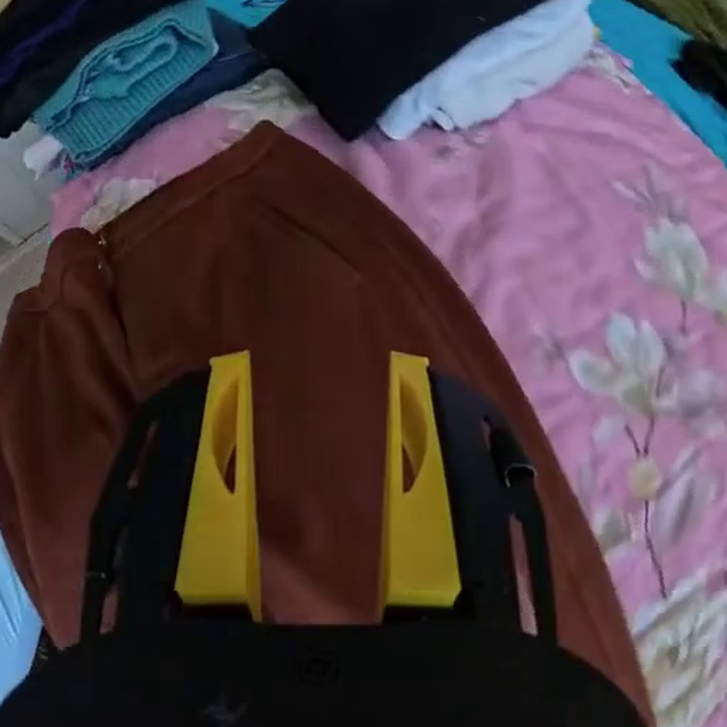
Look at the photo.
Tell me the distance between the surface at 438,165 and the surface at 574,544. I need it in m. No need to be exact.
0.32 m.
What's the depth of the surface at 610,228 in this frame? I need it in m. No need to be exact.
0.30 m.
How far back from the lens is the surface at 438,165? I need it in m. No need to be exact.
0.32 m.
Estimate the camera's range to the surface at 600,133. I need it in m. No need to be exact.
0.33 m.
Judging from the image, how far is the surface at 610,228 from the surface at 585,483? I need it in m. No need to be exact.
0.21 m.
